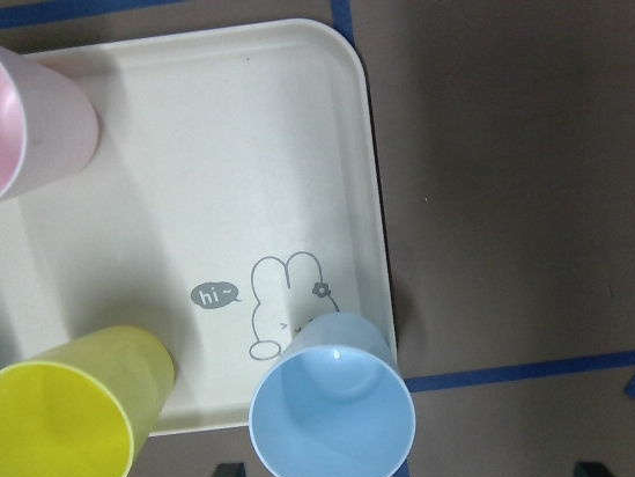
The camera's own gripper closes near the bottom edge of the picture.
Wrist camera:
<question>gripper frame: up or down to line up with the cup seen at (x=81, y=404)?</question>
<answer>Down.</answer>
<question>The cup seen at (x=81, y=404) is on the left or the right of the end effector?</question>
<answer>Left.</answer>
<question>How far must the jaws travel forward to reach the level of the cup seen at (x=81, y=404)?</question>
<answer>Roughly 0.131 metres.</answer>
